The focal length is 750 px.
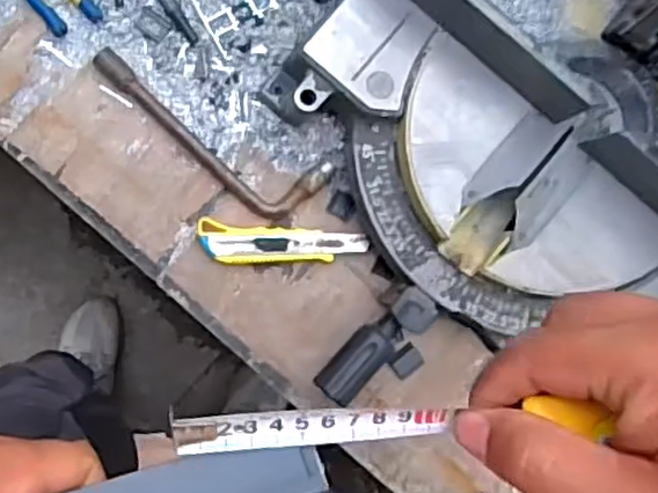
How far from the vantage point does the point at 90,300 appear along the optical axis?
4.430 feet

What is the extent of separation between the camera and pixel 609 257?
2.496ft

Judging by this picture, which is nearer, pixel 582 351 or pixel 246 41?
pixel 582 351

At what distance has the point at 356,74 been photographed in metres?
0.707

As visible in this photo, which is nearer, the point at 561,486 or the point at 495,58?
the point at 561,486

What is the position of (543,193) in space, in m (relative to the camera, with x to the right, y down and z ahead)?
(0.189, -0.049, 0.746)

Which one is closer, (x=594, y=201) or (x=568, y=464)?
(x=568, y=464)

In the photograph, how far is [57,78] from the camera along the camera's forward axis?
2.352 feet

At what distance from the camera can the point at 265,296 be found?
0.757m

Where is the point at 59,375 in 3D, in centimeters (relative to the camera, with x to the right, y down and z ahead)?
(-30.5, 14.7, 81.6)

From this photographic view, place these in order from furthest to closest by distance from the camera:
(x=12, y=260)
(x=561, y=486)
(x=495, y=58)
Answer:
(x=12, y=260)
(x=495, y=58)
(x=561, y=486)

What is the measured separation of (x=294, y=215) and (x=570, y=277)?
25.6cm

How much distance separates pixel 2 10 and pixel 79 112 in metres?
0.130

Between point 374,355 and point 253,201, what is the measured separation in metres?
0.185

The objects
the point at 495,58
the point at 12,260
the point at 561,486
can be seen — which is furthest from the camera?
the point at 12,260

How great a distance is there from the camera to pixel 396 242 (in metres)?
0.735

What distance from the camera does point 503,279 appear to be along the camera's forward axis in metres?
0.729

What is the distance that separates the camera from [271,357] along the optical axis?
0.746 meters

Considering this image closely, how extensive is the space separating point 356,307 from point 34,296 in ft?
2.686

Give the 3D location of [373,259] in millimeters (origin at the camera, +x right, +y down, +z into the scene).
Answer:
(39, 13, 773)

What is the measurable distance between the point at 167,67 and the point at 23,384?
36.0cm

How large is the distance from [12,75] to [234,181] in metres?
0.247

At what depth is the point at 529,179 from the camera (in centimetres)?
74.7
